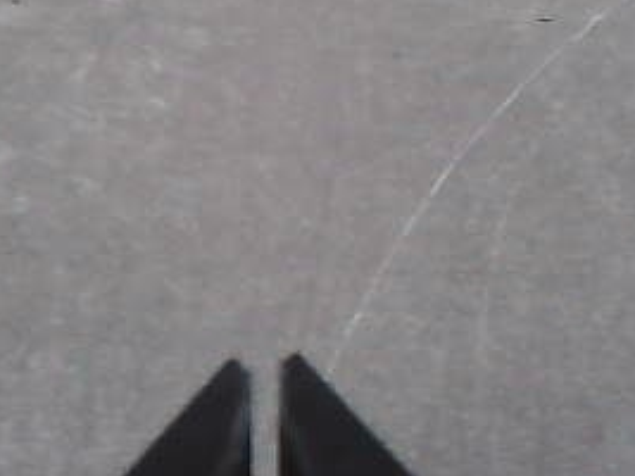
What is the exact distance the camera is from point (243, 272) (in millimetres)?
319

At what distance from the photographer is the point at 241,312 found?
0.306 m

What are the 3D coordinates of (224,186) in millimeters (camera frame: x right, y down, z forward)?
(-31, -17, 352)

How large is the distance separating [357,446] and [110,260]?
8.92 inches

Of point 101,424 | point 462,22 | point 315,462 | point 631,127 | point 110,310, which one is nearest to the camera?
point 315,462

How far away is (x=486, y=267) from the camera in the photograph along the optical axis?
1.087 feet

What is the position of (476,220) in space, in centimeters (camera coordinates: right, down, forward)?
(5.1, -0.6, 35.0)

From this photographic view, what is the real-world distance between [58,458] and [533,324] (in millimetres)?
137

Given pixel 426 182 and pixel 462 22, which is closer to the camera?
pixel 426 182

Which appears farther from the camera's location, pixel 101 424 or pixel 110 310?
pixel 110 310

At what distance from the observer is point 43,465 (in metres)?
0.259

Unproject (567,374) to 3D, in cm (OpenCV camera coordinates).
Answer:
(6.7, 3.6, 29.9)

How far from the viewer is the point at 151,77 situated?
1.316 ft

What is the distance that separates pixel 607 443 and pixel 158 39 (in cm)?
23.8

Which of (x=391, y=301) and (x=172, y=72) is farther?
(x=172, y=72)

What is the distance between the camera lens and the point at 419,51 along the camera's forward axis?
435 mm

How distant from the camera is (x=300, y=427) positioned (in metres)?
0.105

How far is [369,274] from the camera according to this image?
1.062ft

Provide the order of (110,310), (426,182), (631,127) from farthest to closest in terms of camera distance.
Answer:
(631,127)
(426,182)
(110,310)

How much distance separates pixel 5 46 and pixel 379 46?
15.0 centimetres

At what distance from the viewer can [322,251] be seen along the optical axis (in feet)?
1.081

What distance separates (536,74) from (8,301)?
0.230 metres
